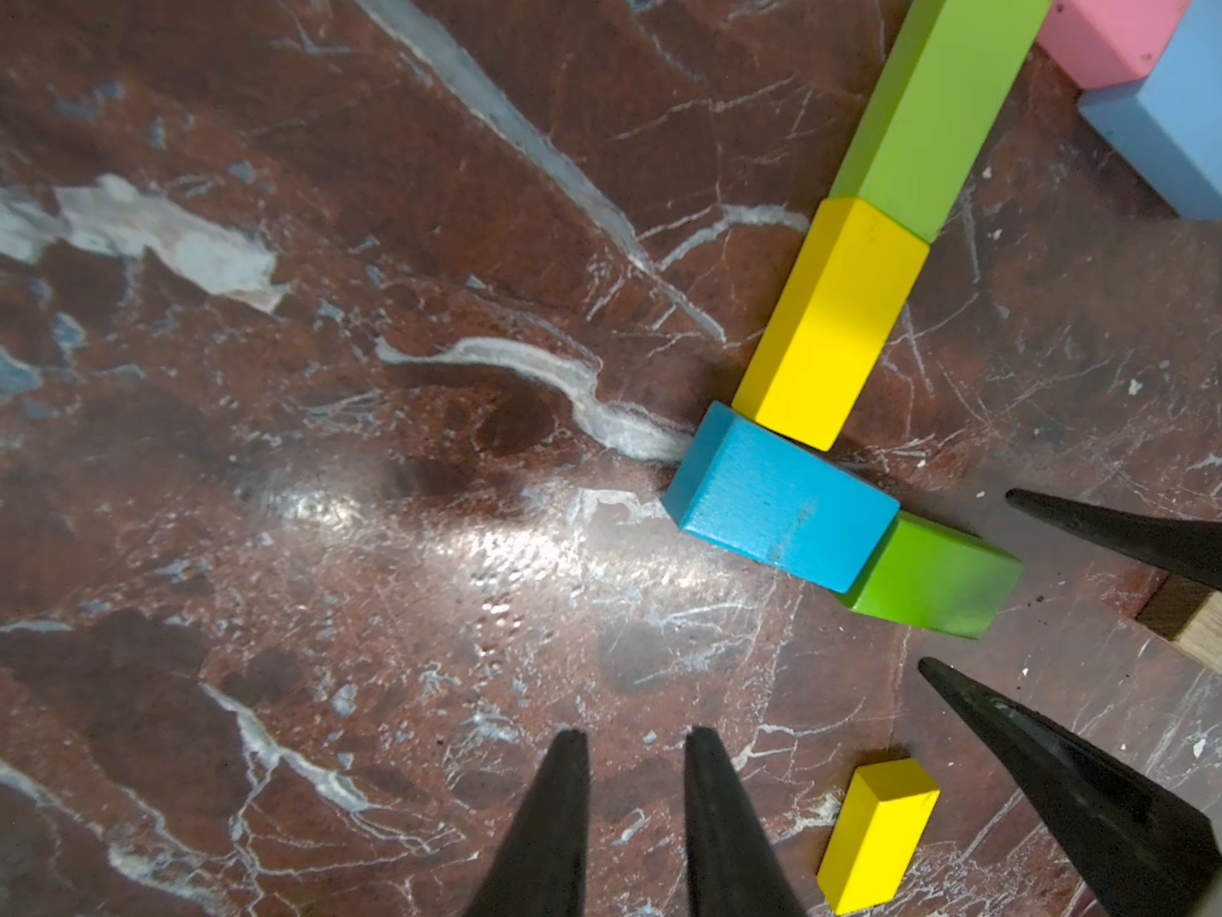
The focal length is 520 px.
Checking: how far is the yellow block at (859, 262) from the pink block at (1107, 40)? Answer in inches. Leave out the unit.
2.8

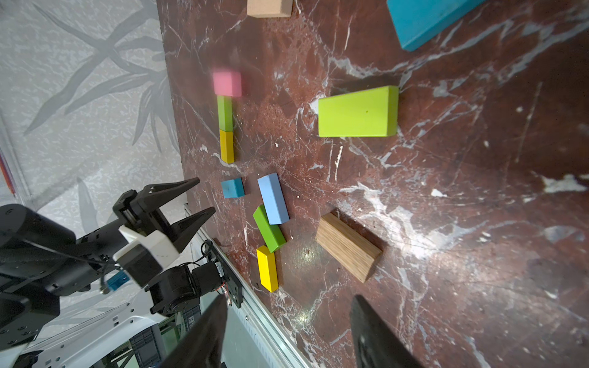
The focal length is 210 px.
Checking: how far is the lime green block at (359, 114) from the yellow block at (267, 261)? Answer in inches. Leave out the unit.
9.4

